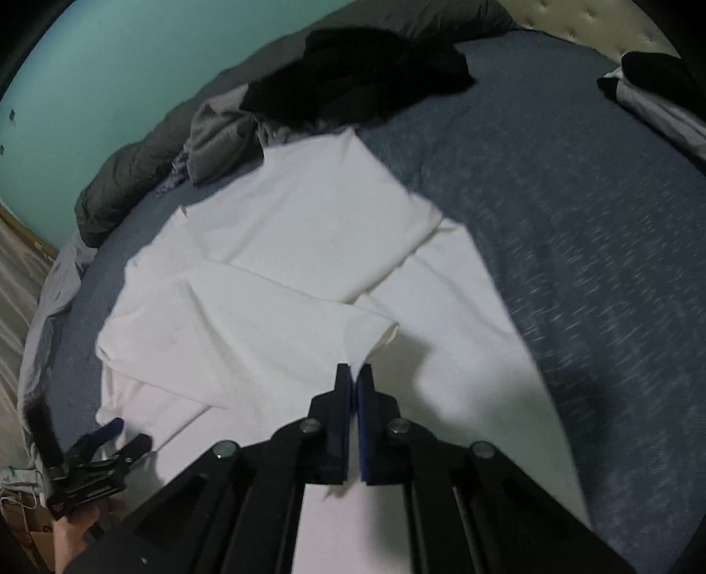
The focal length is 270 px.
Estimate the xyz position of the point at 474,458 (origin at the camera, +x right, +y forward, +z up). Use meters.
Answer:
(0.035, 0.061, -0.044)

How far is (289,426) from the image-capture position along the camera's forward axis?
0.077m

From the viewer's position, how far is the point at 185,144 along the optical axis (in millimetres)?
584

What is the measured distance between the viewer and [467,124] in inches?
9.76

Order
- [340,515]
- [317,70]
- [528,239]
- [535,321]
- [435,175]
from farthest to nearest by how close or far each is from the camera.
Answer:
[317,70] → [435,175] → [528,239] → [535,321] → [340,515]

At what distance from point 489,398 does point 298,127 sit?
42.4 centimetres

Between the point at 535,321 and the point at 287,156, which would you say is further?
the point at 287,156

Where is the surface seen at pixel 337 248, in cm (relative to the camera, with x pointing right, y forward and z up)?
(-1.0, 20.1, 4.0)

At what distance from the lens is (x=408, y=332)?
15.5 cm

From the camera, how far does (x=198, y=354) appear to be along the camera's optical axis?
20.2 cm

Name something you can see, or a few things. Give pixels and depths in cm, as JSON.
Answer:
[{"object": "crossed sleeve", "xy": [380, 336], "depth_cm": 13.2}]

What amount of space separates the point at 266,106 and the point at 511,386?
442 millimetres

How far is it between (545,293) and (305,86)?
0.399m

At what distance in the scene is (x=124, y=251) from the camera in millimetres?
532

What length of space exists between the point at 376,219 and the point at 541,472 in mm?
197

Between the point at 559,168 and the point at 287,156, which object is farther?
the point at 287,156

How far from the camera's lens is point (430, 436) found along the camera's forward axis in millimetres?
72

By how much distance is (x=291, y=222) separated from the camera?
239 mm
